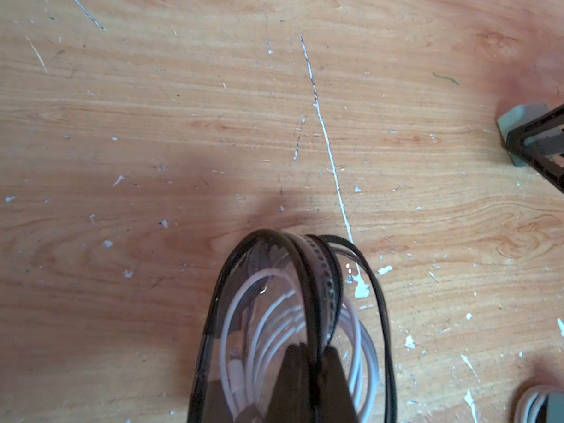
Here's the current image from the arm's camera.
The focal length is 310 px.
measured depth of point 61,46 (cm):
18.8
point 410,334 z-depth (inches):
7.5
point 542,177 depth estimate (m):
0.247
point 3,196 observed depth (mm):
166
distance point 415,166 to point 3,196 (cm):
24.1
